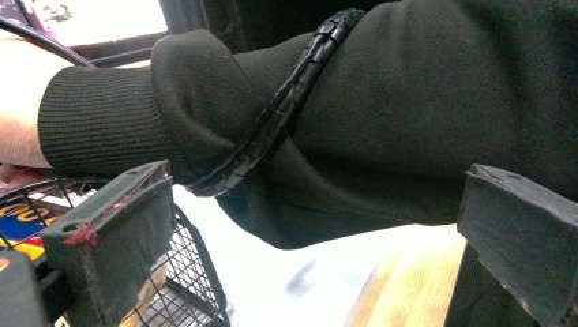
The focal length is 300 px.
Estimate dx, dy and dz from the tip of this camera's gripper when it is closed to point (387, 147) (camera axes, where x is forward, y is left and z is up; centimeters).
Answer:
(0.4, -2.9, 1.3)

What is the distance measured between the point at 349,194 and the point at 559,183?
0.236 feet

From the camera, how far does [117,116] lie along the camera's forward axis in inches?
4.92

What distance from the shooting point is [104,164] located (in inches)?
5.03

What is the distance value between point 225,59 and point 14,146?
0.108 meters

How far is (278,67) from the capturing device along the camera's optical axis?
0.126 meters

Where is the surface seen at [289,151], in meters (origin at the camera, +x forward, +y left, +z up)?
(0.130, -0.001, 0.005)

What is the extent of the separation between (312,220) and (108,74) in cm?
11.8

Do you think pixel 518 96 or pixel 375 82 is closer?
pixel 518 96

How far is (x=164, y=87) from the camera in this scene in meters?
0.123

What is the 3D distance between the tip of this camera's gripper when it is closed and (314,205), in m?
0.035

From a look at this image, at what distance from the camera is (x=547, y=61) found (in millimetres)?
87

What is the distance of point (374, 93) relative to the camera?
0.114 meters

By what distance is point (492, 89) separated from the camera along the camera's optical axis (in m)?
0.097

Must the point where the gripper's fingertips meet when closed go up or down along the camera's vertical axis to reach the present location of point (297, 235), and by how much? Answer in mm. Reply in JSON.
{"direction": "down", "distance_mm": 32}

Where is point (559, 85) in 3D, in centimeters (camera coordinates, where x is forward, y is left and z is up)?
(8.6, -8.0, 2.3)

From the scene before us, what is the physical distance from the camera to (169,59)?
0.125 m

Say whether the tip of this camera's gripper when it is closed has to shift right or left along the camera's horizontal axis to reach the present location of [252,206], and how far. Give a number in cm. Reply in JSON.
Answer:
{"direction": "left", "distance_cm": 2.8}

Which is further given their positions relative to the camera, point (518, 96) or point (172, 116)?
point (172, 116)

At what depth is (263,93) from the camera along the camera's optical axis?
124 millimetres

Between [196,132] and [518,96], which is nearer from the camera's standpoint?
[518,96]

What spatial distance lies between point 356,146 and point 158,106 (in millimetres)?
84

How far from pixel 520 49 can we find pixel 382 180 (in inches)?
2.58

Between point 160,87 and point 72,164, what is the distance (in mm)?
52

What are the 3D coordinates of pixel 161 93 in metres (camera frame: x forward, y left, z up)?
(0.122, 0.052, 0.029)
